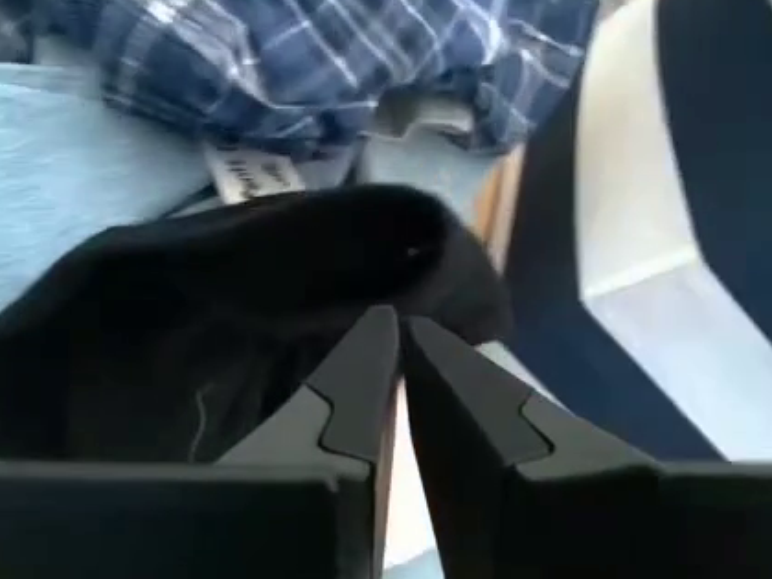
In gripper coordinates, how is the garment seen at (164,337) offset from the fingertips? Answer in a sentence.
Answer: Move 5.6 cm left, 2.3 cm down and 4.6 cm forward.
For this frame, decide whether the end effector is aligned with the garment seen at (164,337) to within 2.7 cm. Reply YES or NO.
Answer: NO
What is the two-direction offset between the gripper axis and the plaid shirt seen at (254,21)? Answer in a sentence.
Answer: It's 3.3 cm left and 5.7 cm up.
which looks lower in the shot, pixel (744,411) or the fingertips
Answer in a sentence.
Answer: Pixel (744,411) is lower in the shot.
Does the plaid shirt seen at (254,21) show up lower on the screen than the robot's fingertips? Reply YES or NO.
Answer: NO.
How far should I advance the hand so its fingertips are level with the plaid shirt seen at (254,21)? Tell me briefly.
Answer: 8.4 cm more.
